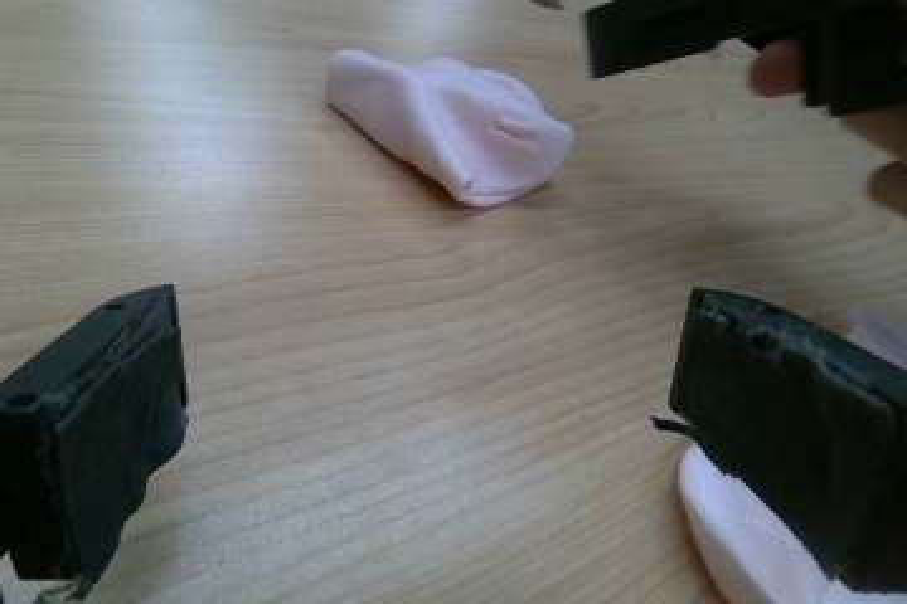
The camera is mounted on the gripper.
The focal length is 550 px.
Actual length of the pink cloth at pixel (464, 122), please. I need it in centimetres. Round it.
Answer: 9 centimetres
